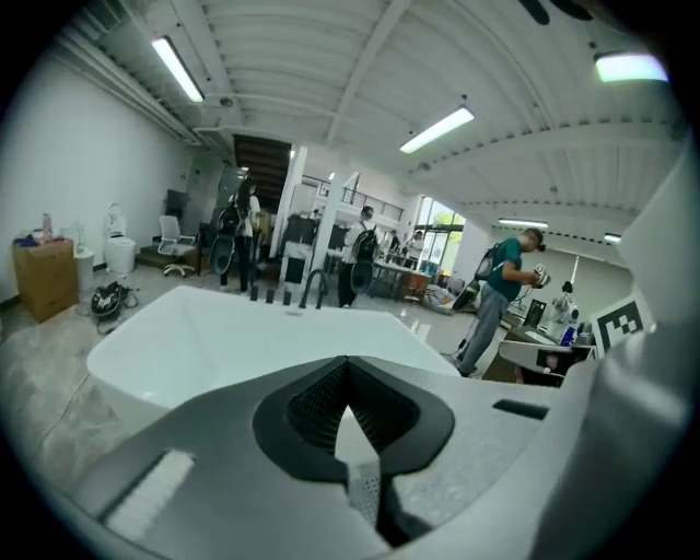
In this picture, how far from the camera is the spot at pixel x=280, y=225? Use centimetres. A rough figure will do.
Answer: 311 cm.
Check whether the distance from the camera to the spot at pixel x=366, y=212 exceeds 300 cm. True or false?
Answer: False.
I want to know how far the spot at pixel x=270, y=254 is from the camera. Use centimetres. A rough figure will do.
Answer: Its depth is about 309 cm.
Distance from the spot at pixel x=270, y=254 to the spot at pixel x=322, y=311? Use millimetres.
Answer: Somewhere around 2567 mm.
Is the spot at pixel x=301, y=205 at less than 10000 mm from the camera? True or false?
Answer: True.
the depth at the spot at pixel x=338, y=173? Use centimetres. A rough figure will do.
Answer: I'd say 282 cm.
